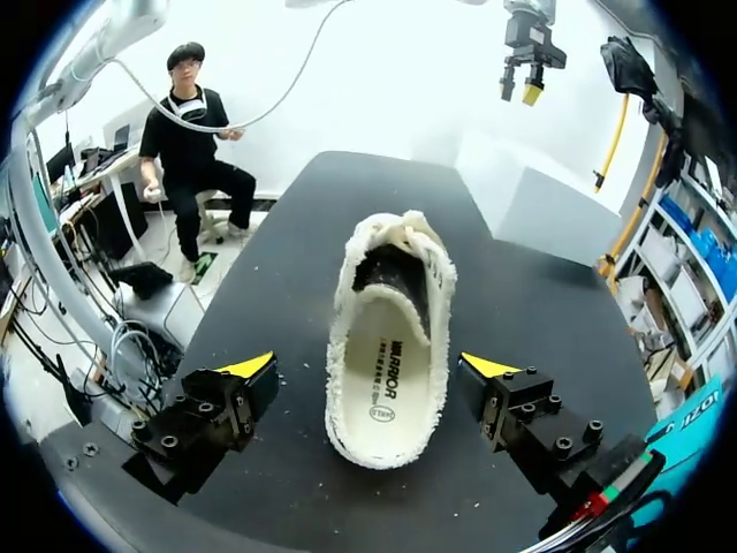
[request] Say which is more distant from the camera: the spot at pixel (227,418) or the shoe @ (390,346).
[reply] the shoe @ (390,346)
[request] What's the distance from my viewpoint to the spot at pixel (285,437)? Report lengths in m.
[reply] around 0.141m
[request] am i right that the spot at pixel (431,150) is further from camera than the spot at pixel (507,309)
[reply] yes
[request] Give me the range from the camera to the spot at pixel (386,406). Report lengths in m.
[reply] around 0.149m
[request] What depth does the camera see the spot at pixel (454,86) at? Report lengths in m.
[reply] around 1.036m
